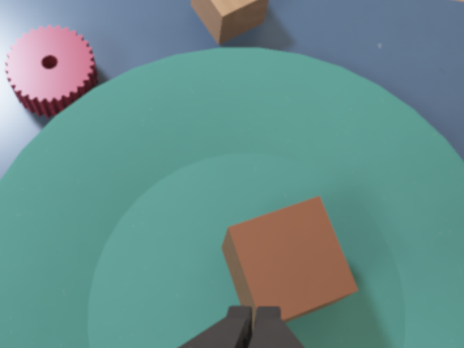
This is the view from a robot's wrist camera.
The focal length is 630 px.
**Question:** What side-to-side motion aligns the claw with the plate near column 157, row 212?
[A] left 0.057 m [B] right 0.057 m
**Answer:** [A] left 0.057 m

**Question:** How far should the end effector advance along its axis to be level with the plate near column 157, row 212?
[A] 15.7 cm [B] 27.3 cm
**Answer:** [A] 15.7 cm

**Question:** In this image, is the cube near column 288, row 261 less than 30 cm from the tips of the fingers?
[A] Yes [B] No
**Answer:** [A] Yes

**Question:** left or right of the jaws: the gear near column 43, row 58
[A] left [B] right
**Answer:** [A] left

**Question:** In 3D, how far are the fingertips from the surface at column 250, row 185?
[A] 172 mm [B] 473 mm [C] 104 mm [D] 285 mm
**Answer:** [A] 172 mm

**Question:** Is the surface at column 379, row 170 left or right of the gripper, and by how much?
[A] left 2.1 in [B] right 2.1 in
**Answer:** [B] right 2.1 in

